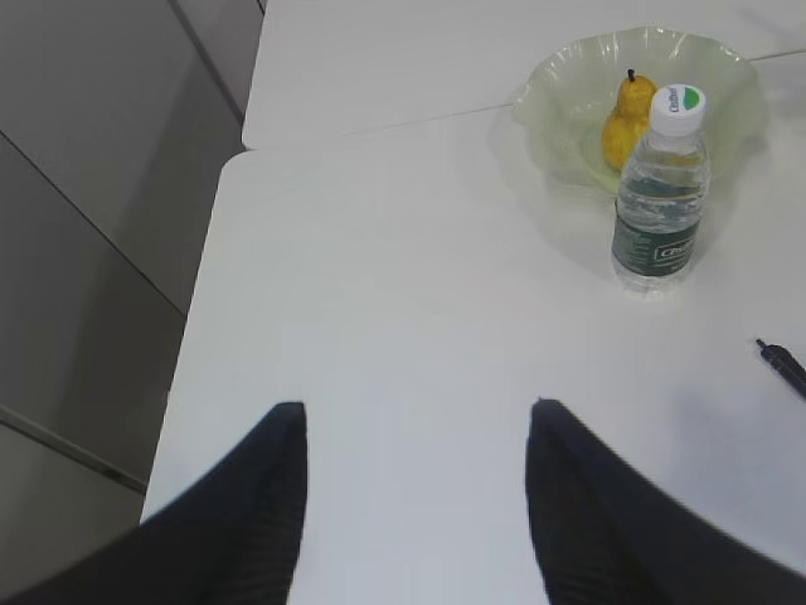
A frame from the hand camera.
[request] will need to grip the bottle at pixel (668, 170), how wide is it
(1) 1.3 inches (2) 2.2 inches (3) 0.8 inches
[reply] 2
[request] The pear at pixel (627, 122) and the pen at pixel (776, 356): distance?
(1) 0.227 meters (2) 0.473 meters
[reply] 1
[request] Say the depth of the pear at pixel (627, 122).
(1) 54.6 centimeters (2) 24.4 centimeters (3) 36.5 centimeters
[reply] 1
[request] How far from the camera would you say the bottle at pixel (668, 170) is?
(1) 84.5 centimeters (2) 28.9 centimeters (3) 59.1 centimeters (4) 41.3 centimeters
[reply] 4
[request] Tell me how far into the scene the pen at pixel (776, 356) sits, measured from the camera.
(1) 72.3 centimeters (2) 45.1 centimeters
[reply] 2
